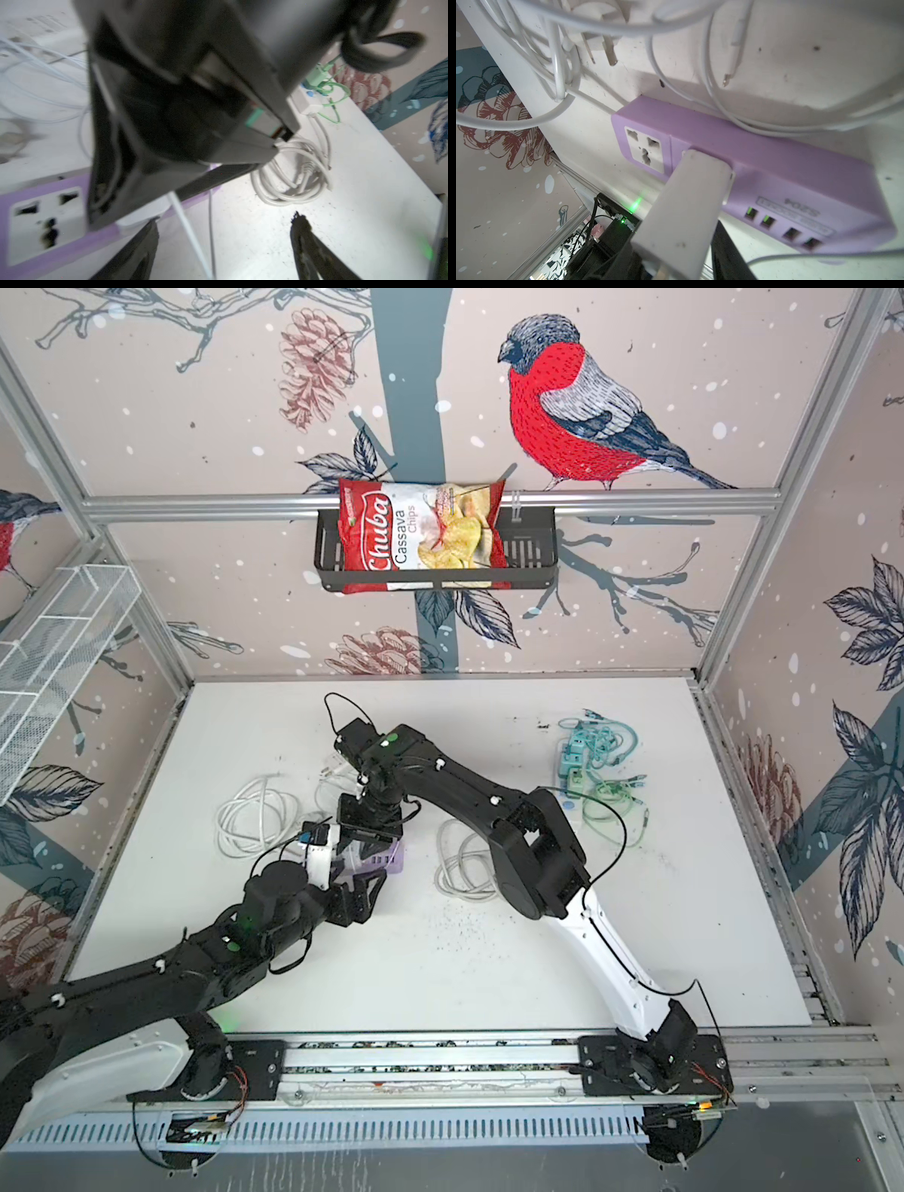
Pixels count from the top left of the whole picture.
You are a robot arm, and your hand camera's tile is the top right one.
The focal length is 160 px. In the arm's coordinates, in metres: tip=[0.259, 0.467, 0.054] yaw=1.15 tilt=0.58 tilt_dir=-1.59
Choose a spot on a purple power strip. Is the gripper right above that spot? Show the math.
Purple power strip: pixel (771, 164)
Where the gripper would land: (707, 172)
Offset right in the image ≈ 0.033 m
Offset up in the image ≈ 0.043 m
Image right, in the arm's axes = (cos(yaw), sin(yaw)) = (cos(1.15), sin(1.15)) = (0.408, 0.913)
Image up, in the arm's axes = (-sin(yaw), cos(yaw)) = (-0.913, 0.408)
Move = offset right × image right + offset up × image up = 0.033 × (0.408, 0.913) + 0.043 × (-0.913, 0.408) = (-0.026, 0.048) m
Target = tip + move = (0.259, 0.467) + (-0.026, 0.048) = (0.233, 0.515) m
Length of the move = √((-0.026)² + 0.048²) = 0.055 m
Lined up (within 0.02 m)? 0.055 ≥ 0.02, so no
